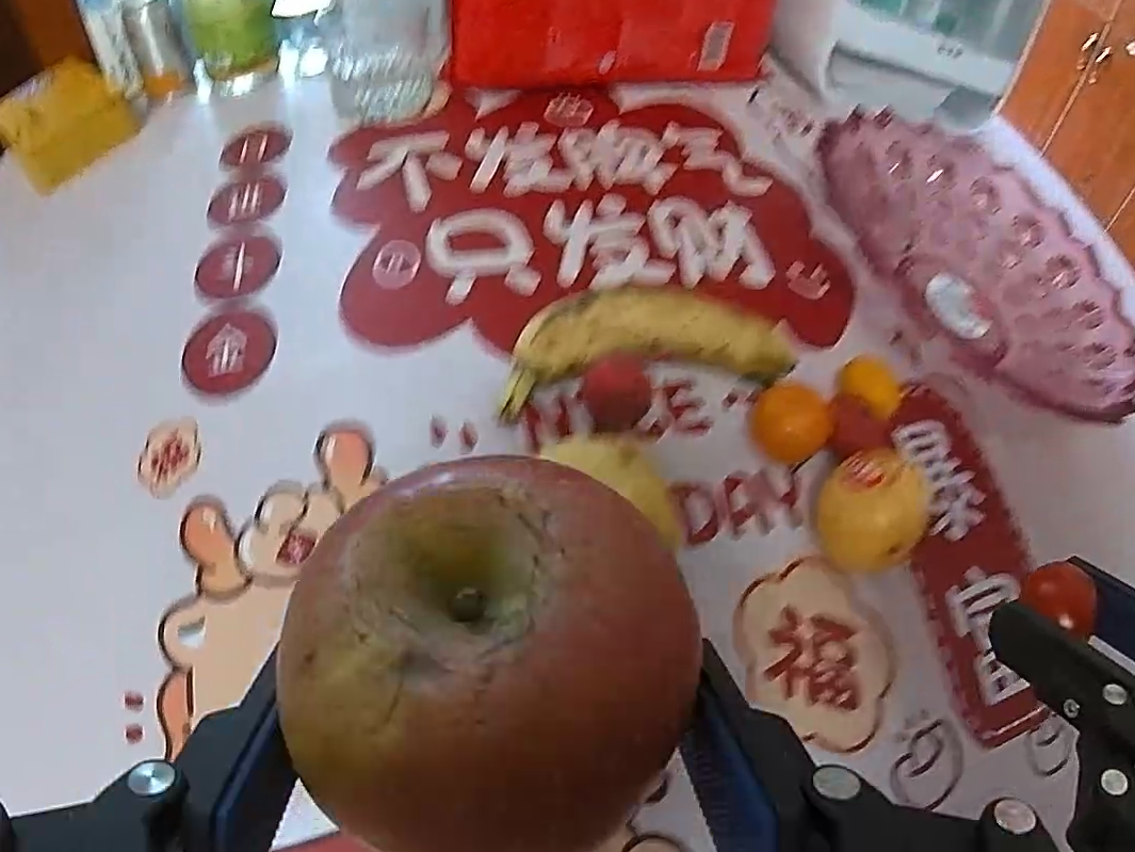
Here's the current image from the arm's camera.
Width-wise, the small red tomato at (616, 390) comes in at 0.032 meters.
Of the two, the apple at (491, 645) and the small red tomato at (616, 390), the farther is the small red tomato.
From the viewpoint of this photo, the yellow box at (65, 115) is 0.398 meters away.
